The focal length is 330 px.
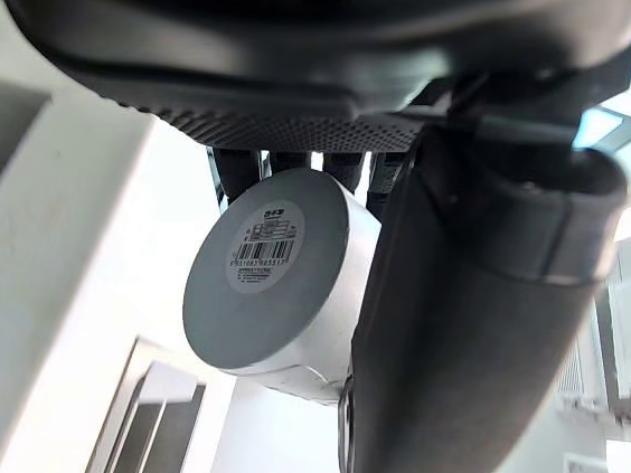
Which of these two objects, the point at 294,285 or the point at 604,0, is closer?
the point at 604,0

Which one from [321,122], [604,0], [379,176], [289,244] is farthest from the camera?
[379,176]

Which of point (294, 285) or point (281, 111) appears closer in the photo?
point (281, 111)

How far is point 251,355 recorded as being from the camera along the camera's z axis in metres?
0.085

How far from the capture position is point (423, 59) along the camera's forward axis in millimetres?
45

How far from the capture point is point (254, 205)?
0.118 m

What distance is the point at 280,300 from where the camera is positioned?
0.090m

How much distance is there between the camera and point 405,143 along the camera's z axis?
0.303ft

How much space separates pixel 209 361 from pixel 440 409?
0.065 meters

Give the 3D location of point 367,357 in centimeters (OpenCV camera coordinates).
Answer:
(1.0, 2.2, 6.1)

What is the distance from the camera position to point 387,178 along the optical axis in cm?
13.1

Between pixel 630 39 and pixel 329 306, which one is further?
pixel 329 306

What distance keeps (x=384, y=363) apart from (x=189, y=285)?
0.082 metres

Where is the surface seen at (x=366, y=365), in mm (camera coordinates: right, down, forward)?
(10, 24, 61)

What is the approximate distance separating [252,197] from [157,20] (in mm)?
78

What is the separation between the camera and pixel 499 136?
0.046 metres

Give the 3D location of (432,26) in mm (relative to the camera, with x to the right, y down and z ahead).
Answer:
(14, -25, 41)

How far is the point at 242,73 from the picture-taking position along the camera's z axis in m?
0.049

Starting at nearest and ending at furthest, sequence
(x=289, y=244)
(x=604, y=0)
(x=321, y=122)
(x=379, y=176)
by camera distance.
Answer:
(x=604, y=0), (x=321, y=122), (x=289, y=244), (x=379, y=176)

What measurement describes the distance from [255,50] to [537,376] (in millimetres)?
60

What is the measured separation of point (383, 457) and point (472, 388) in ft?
0.077

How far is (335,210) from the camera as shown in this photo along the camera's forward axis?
0.095m

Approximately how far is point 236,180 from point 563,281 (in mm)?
111
